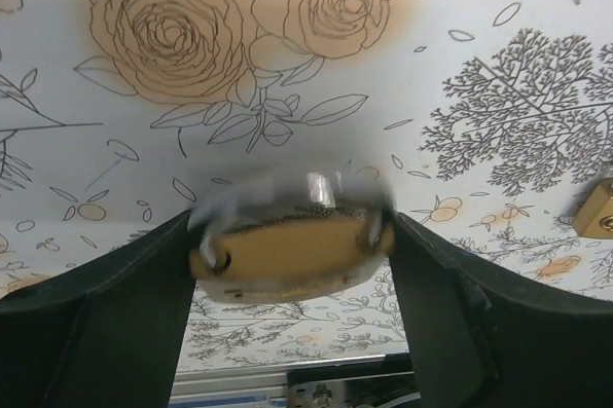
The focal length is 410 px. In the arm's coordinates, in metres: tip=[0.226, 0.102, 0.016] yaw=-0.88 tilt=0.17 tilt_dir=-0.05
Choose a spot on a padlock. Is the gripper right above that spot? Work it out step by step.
Padlock: at (607, 216)
Where the gripper would land: (294, 219)
Error right in the image ≈ 0.123 m
Error up in the image ≈ -0.006 m
Image right, in the arm's axes = (cos(yaw), sin(yaw)) = (cos(-0.88), sin(-0.88)) = (0.637, -0.771)
Image up, in the arm's axes = (-sin(yaw), cos(yaw)) = (0.771, 0.637)
Move = error right * image right + error up * image up = 0.123 * (0.637, -0.771) + (-0.006) * (0.771, 0.637) = (0.074, -0.099) m
New position = tip + move = (0.226, 0.102) + (0.074, -0.099) = (0.300, 0.003) m
Length of the move = sqrt(0.074^2 + (-0.099)^2) = 0.124 m
Lined up (within 0.02 m)? 0.124 >= 0.02, so no
